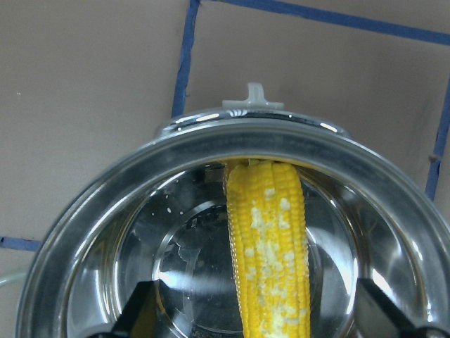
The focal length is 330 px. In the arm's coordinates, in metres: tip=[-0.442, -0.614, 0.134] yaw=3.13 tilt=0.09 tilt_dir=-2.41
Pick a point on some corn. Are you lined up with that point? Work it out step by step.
Corn: pixel (264, 195)
Where the gripper would land: (243, 261)
Offset right in the picture ≈ 0.013 m
Offset up in the picture ≈ 0.040 m
Picture right, in the arm's axes = (cos(yaw), sin(yaw)) = (cos(3.13), sin(3.13)) = (-1.000, 0.012)
Picture up, in the arm's axes = (-sin(yaw), cos(yaw)) = (-0.012, -1.000)
Move = offset right · picture right + offset up · picture up = 0.013 · (-1.000, 0.012) + 0.040 · (-0.012, -1.000) = (-0.013, -0.040) m
Goal = tip + move = (-0.442, -0.614) + (-0.013, -0.040) = (-0.455, -0.654) m
Length of the move = √((-0.013)² + (-0.040)²) = 0.042 m
Lined up (within 0.02 m)? 0.042 ≥ 0.02, so no
